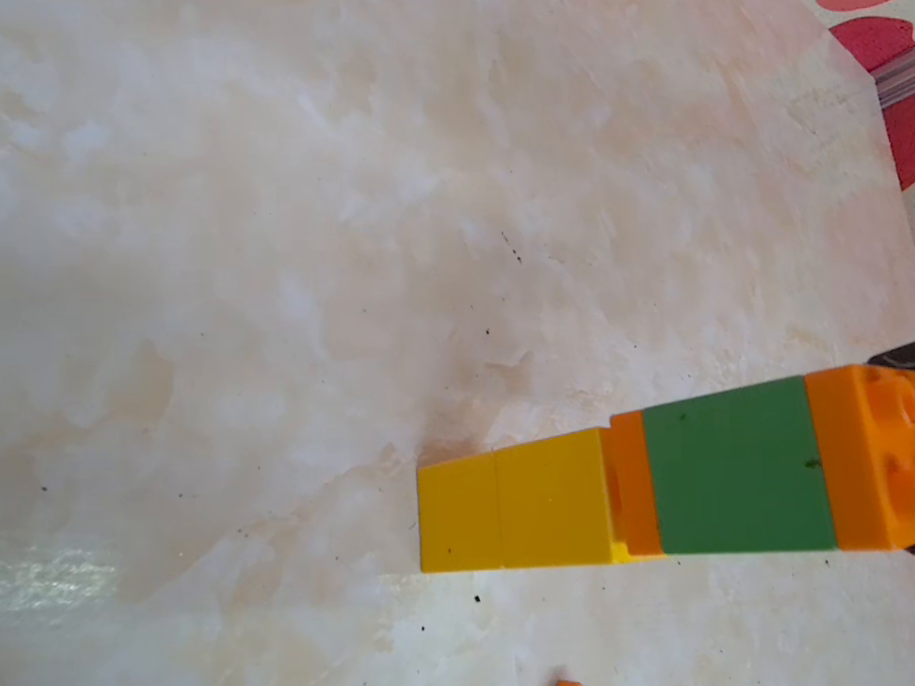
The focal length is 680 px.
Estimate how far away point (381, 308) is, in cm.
23.5
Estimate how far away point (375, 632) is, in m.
0.203
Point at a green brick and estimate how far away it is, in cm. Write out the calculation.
Location: (730, 445)
Opposite edges: (653, 489), (820, 461)
Size in the image = sqrt((820 - 653)**2 + (489 - 461)**2) = 169 px
Actual size ~ 3.6 cm
Distance = focal length * actual size / size in the image = 680 * 3.6 / 169 = 14.5 cm
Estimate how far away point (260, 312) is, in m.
0.205
